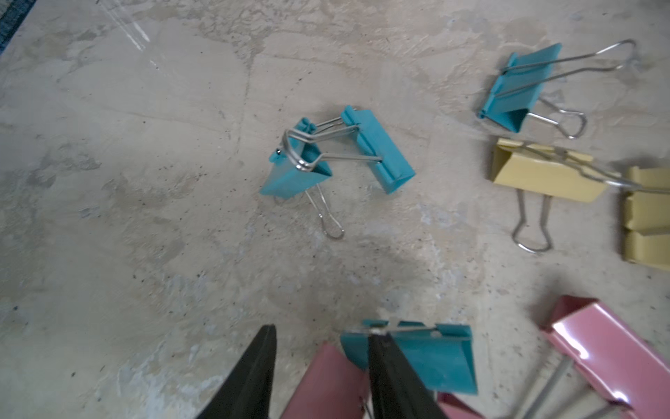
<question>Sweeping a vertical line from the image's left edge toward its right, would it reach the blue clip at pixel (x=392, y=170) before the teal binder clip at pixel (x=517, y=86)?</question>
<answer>yes</answer>
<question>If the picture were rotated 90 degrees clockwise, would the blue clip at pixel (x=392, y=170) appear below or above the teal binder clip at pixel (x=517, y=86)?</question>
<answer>above</answer>
